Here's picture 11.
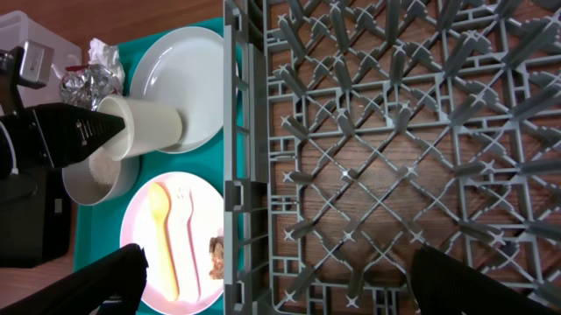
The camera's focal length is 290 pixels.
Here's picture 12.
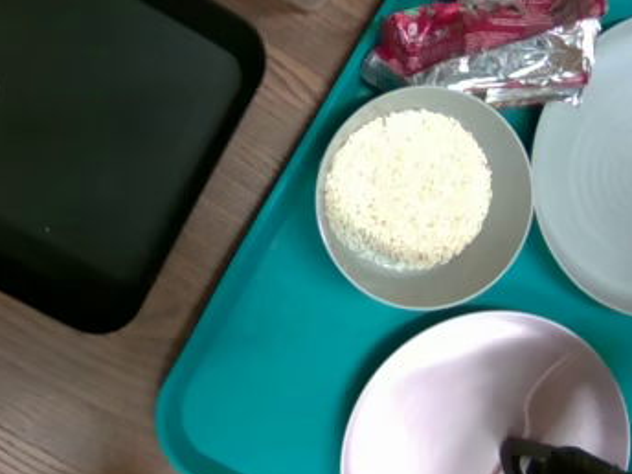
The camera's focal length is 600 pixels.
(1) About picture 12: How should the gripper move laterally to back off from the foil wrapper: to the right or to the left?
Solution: left
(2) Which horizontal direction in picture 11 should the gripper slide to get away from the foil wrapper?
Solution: right
